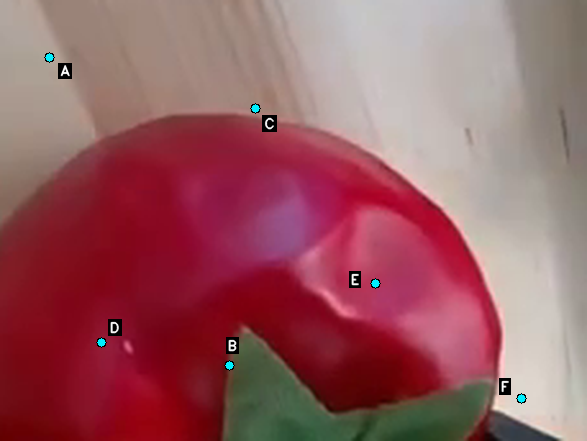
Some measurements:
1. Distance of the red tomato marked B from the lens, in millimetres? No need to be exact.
80 mm
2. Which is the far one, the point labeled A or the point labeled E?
the point labeled A
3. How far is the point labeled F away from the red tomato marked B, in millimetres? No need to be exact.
120 mm
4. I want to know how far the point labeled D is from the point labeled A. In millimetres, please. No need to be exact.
63 mm
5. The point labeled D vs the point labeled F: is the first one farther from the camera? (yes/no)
no
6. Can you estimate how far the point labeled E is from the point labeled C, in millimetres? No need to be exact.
65 mm
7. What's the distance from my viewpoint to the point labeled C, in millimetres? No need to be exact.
143 mm
